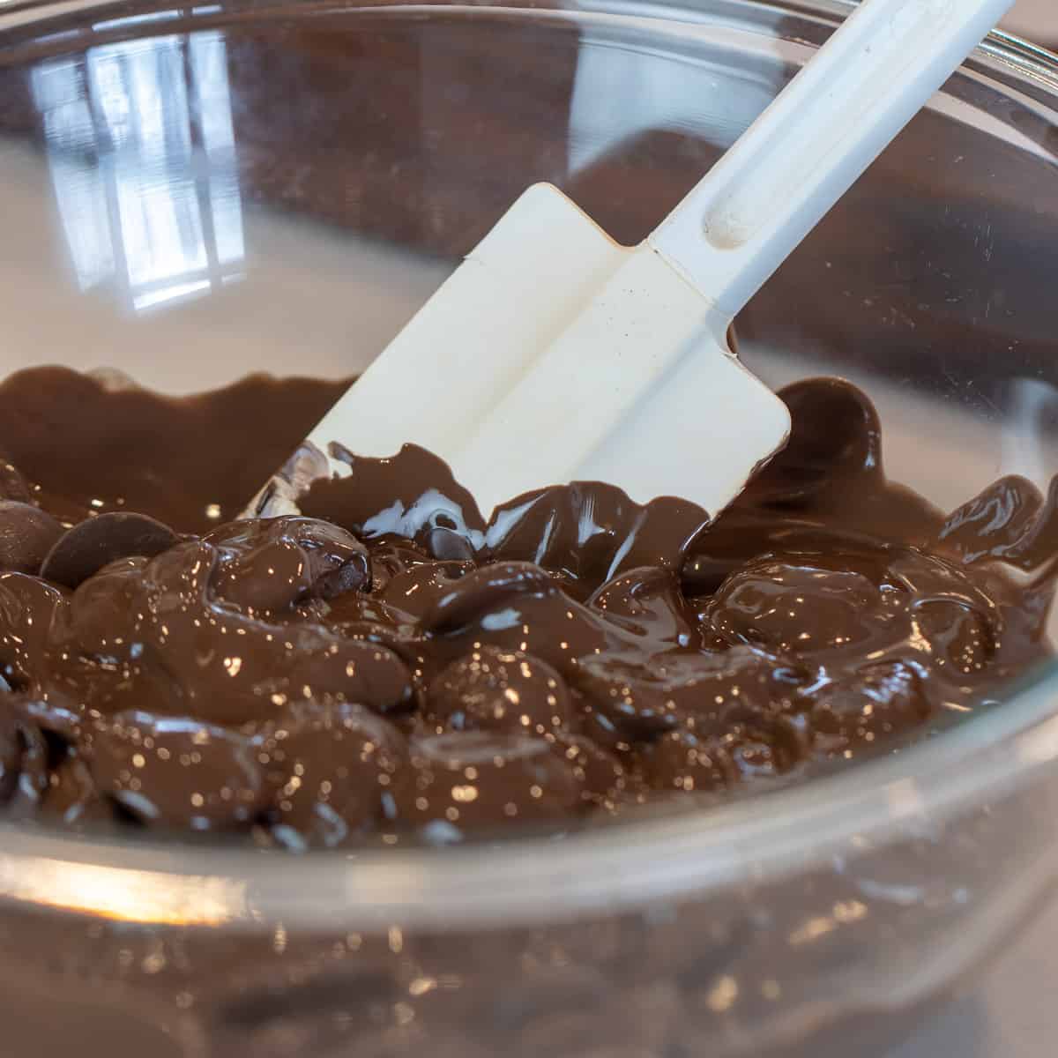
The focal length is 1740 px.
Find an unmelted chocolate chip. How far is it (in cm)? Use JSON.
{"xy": [808, 603], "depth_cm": 24.3}
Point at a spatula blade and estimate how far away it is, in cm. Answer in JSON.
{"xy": [567, 371], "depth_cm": 26.9}
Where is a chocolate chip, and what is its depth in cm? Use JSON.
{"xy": [488, 782], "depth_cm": 19.3}
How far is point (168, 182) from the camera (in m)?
0.312
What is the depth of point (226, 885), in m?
0.169
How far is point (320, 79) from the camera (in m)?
0.313
